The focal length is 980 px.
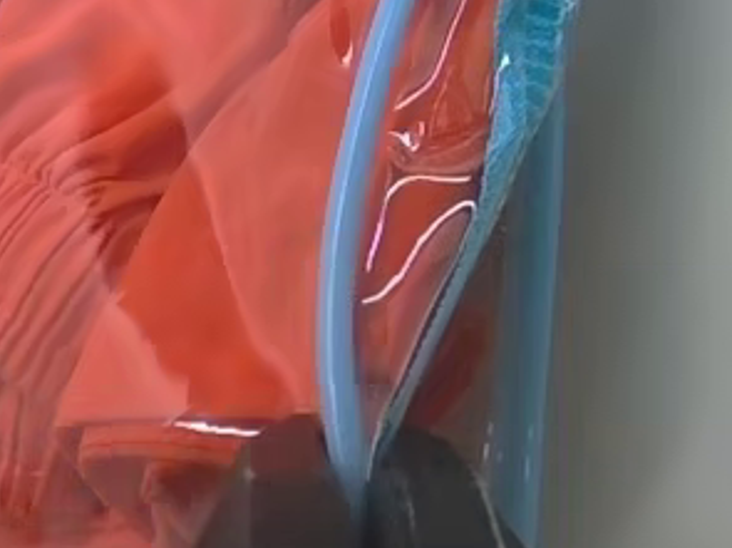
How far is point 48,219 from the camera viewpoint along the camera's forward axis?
0.450 feet

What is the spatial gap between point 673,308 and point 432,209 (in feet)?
0.148

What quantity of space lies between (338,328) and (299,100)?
0.100ft

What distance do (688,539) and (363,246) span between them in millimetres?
55

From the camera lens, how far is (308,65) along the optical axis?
4.31 inches

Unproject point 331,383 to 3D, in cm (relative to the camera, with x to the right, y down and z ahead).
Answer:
(-0.3, 1.0, 8.6)

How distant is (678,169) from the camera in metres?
0.133

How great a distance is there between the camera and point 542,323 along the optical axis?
0.124 meters

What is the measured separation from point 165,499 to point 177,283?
2.4 cm

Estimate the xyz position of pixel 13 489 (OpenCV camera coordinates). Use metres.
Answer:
(-0.050, 0.030, 0.132)

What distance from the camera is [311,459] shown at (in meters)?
0.079

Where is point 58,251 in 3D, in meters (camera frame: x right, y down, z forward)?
(-0.043, -0.003, 0.135)

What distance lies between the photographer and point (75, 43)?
0.148 metres

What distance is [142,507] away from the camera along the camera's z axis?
110 millimetres

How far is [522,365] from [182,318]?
4.2 cm

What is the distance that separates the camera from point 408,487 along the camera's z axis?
7.7 cm

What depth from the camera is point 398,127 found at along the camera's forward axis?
98 millimetres
